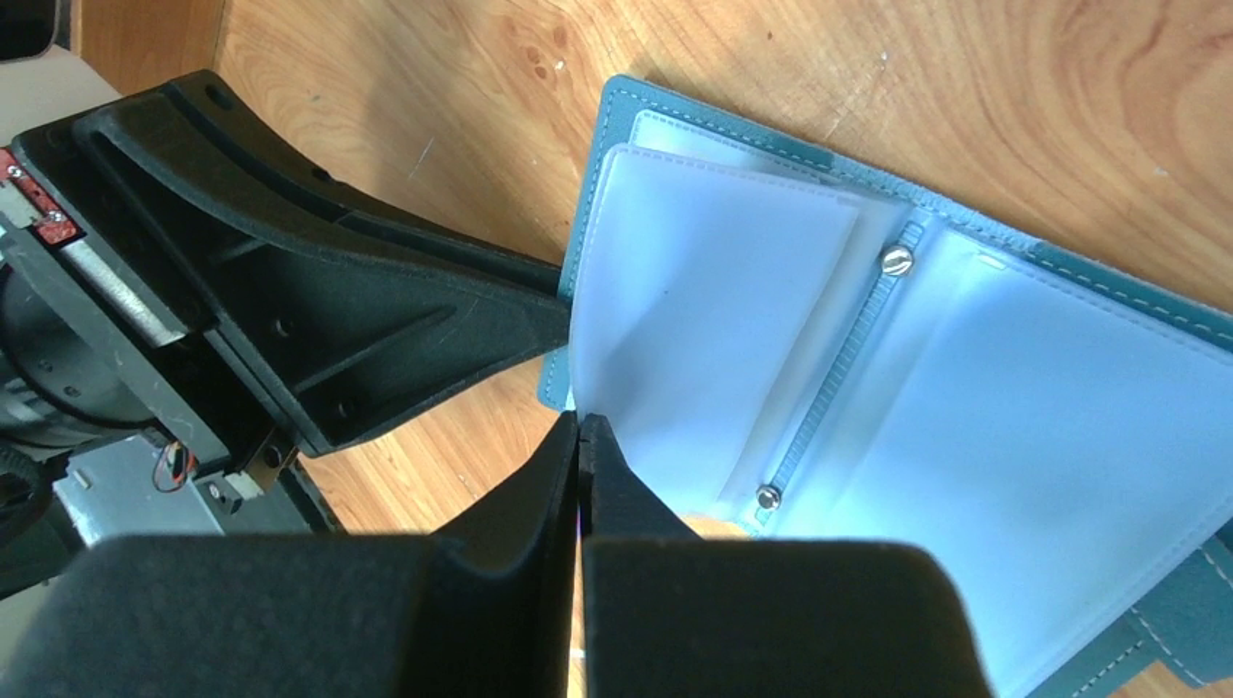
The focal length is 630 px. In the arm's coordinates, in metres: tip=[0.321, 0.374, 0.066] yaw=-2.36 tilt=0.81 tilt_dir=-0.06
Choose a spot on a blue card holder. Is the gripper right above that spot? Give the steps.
Blue card holder: at (973, 338)
Where the gripper would land: (650, 391)
Offset right in the picture ≈ 0.075 m
Offset up in the picture ≈ 0.029 m
Picture right, in the arm's axes = (cos(yaw), sin(yaw)) = (cos(-2.36), sin(-2.36)) = (-0.710, -0.704)
Picture up, in the arm's axes = (-sin(yaw), cos(yaw)) = (0.704, -0.710)
Move = offset right * picture right + offset up * picture up = 0.075 * (-0.710, -0.704) + 0.029 * (0.704, -0.710) = (-0.033, -0.073) m
New position = tip + move = (0.321, 0.374) + (-0.033, -0.073) = (0.288, 0.301) m
Length of the move = sqrt((-0.033)^2 + (-0.073)^2) = 0.080 m
Lined up (within 0.02 m)? 0.080 >= 0.02, so no
